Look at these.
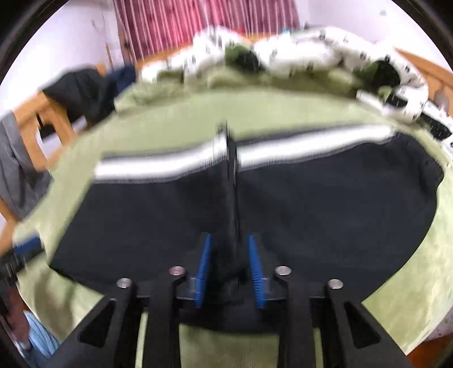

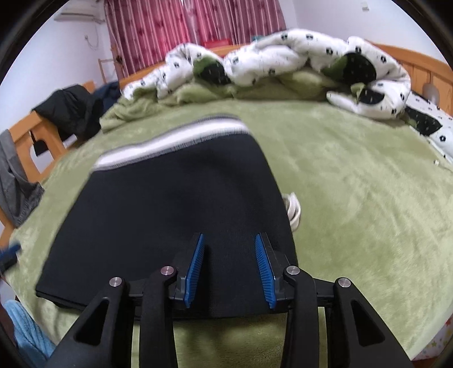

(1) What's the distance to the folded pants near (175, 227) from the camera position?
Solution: 153 mm
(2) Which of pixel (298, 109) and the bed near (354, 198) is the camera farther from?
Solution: Pixel (298, 109)
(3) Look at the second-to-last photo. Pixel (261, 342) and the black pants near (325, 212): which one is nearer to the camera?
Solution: Pixel (261, 342)
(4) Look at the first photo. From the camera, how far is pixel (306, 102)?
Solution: 482 mm
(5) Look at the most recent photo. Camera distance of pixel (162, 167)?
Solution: 215 mm
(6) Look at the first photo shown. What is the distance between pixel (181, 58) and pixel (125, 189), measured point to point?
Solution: 681 mm
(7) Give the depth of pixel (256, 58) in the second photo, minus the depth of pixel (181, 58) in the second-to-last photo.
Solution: -136 mm
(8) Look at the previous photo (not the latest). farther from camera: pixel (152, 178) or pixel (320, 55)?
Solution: Pixel (320, 55)
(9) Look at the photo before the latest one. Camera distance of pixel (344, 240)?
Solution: 143 mm
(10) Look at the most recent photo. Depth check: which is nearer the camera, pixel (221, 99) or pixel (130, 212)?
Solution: Pixel (130, 212)
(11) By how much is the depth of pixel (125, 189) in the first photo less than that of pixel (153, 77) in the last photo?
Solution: 417 mm
